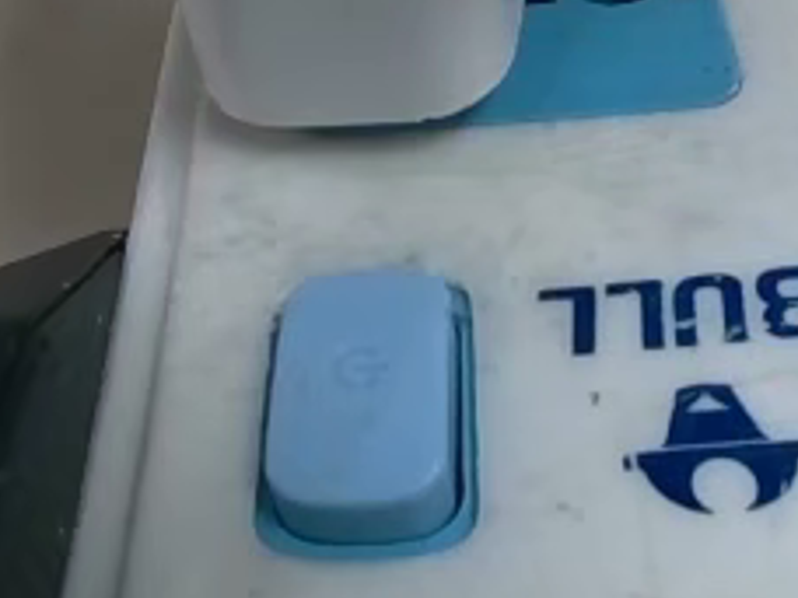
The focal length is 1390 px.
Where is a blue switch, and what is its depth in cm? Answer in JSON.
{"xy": [369, 407], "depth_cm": 8.3}
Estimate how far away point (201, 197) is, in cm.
10.1
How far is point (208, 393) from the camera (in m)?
0.088
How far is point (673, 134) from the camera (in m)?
0.100
